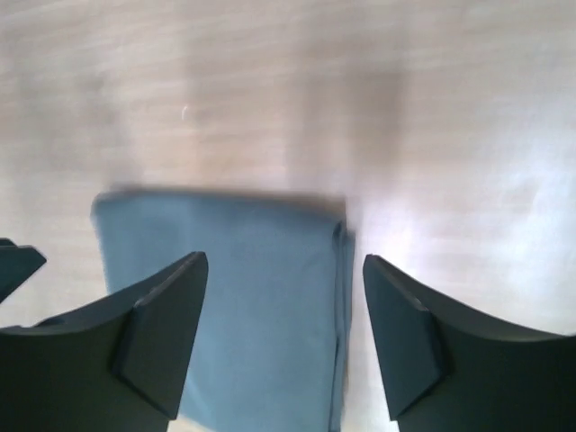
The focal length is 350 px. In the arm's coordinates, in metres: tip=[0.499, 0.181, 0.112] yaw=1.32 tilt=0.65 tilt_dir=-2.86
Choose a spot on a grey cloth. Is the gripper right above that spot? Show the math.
Grey cloth: at (266, 371)
Spot straight below the gripper: (335, 202)
Gap right in the image ≈ -0.044 m
Gap up in the image ≈ -0.135 m
Image right, in the arm's axes = (cos(yaw), sin(yaw)) = (cos(1.32), sin(1.32)) = (0.248, 0.969)
Image up, in the arm's axes = (-sin(yaw), cos(yaw)) = (-0.969, 0.248)
Move = gap right × image right + gap up × image up = -0.044 × (0.248, 0.969) + (-0.135) × (-0.969, 0.248) = (0.120, -0.076) m
Target = tip + move = (0.499, 0.181) + (0.120, -0.076) = (0.619, 0.105) m
Length of the move = √(0.120² + (-0.076)²) = 0.142 m
Lined up (within 0.02 m)? 0.142 ≥ 0.02, so no
